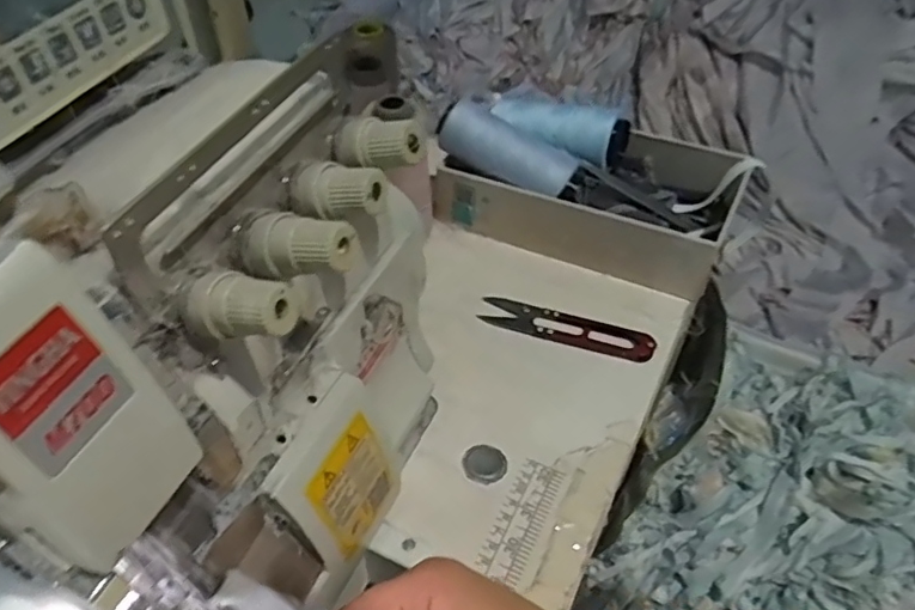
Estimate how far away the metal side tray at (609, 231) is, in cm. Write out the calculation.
Edge pixels: (443, 160), (726, 244)
True size ≈ 22.7 cm
Size in pixels = sqrt((726 - 443)^2 + (244 - 160)^2) = 295 px
Focal length ≈ 670 px
Distance from the camera = focal length * true size / size in pixels = 670 * 22.7 / 295 = 51.6 cm
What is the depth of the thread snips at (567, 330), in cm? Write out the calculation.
Edge pixels: (483, 302), (657, 346)
True size ≈ 12.4 cm
Size in pixels = sqrt((657 - 483)^2 + (346 - 302)^2) = 179 px
Distance from the camera = focal length * true size / size in pixels = 670 * 12.4 / 179 = 46.4 cm
